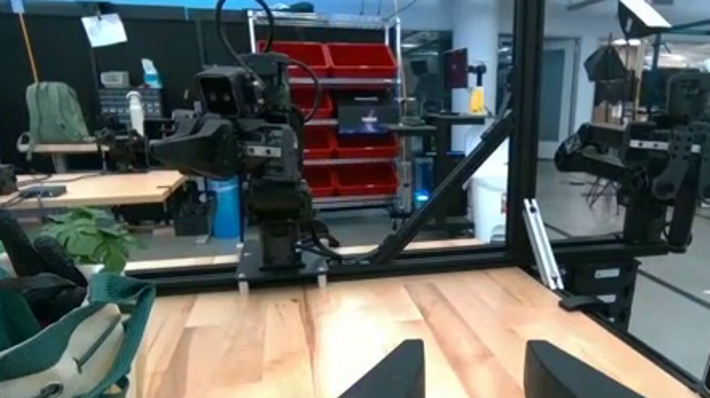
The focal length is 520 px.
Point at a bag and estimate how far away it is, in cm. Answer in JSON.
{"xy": [52, 103], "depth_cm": 343.8}
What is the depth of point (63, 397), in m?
0.27
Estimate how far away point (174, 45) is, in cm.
395.5
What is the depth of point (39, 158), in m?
3.53
